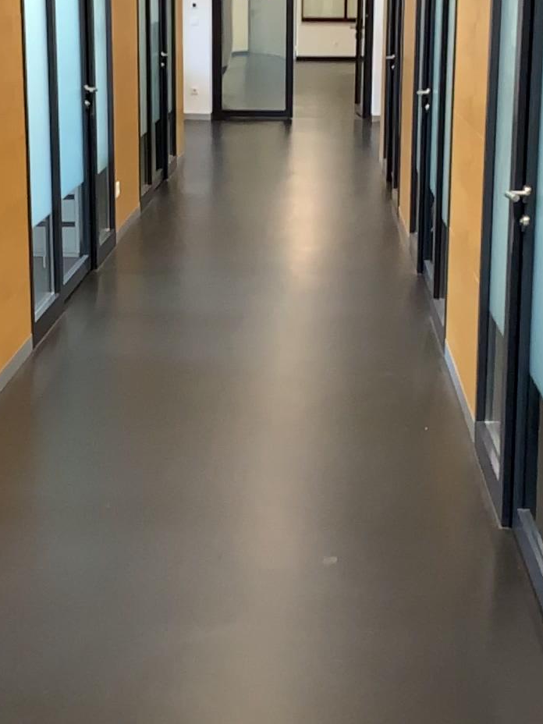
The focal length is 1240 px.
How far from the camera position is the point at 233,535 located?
3.69 metres

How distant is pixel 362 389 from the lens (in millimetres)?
4914

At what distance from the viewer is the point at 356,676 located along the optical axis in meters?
2.98

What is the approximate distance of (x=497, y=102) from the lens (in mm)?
3926

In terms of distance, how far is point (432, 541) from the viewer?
3665 millimetres

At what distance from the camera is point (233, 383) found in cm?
500

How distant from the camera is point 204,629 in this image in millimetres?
3180

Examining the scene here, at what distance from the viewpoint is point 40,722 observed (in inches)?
110
